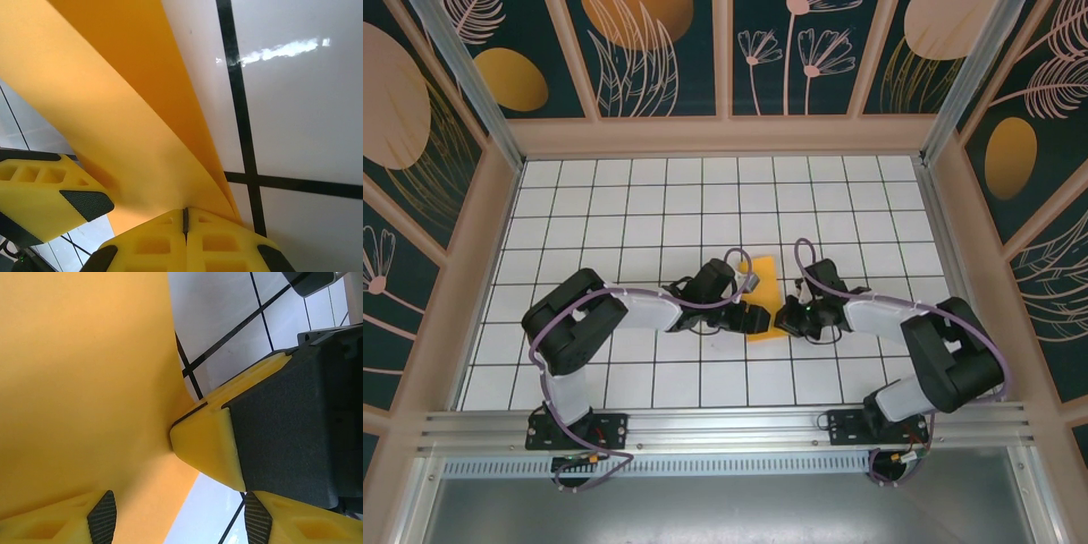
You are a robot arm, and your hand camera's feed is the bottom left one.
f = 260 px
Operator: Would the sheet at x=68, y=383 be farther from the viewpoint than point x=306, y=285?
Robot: No
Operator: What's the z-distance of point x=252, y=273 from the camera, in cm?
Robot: 18.8 cm
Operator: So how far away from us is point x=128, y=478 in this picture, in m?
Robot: 0.108 m
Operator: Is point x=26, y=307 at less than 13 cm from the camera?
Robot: Yes
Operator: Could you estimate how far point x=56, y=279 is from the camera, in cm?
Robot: 8.5 cm
